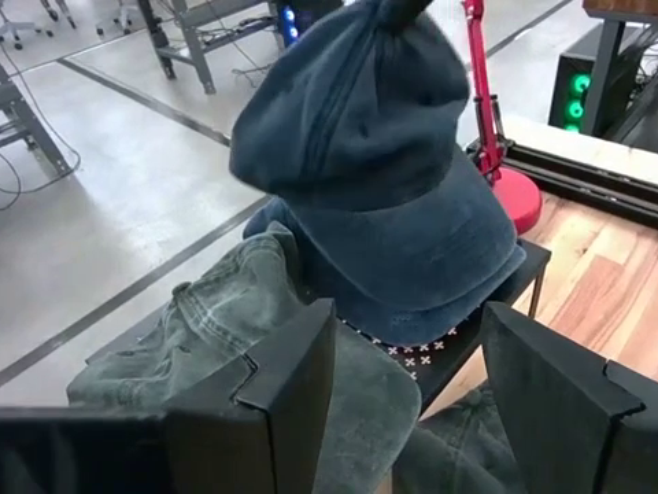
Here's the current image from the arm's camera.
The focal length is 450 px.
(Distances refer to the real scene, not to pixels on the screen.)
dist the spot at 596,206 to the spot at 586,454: 0.65m
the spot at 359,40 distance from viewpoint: 0.25m
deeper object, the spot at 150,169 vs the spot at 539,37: the spot at 539,37
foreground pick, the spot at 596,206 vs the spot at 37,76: the spot at 596,206
